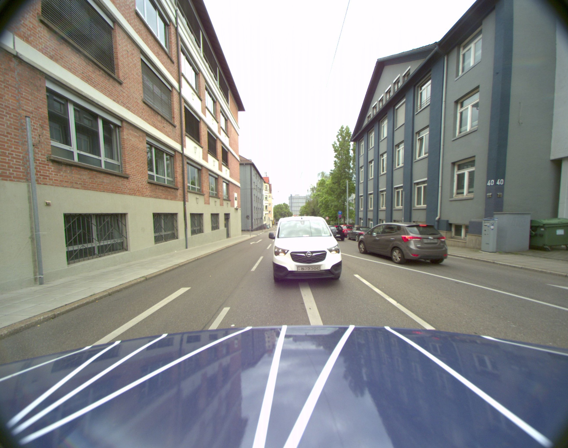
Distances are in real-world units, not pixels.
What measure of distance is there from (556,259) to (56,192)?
1782 centimetres

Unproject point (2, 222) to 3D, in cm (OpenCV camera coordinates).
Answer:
(-646, -9, 455)

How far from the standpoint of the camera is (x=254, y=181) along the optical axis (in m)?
42.3

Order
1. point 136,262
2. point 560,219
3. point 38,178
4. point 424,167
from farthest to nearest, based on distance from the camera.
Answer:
point 424,167 > point 560,219 > point 136,262 > point 38,178

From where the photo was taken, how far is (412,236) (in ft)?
22.4

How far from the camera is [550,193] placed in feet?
32.4

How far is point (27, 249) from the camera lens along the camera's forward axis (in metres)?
4.99

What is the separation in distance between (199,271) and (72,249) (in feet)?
12.5

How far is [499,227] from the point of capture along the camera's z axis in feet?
31.7

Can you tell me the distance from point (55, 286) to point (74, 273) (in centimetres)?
66

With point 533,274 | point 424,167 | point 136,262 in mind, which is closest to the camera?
point 533,274

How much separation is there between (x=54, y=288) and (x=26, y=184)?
108 inches

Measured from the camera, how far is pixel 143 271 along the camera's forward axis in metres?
7.30

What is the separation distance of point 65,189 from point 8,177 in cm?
121

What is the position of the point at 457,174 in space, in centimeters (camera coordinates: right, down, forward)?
(1073, -326, 1246)

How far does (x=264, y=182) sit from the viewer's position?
62420mm

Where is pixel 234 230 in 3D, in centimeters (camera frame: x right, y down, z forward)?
(-639, 48, 2535)

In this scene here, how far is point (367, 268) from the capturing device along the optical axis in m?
7.23

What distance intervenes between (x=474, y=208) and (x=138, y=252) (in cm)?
1721

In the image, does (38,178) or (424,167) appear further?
(424,167)

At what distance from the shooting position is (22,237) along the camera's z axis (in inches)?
194

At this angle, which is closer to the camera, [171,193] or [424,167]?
[171,193]
